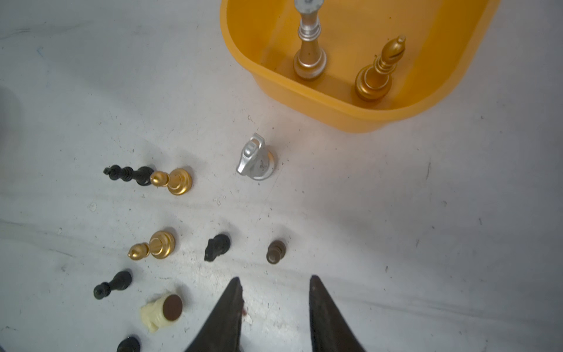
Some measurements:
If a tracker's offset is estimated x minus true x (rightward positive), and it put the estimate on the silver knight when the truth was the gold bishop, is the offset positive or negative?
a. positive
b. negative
b.
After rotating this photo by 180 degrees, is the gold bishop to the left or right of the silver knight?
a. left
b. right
a.
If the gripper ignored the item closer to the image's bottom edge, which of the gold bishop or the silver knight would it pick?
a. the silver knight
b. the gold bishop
b.
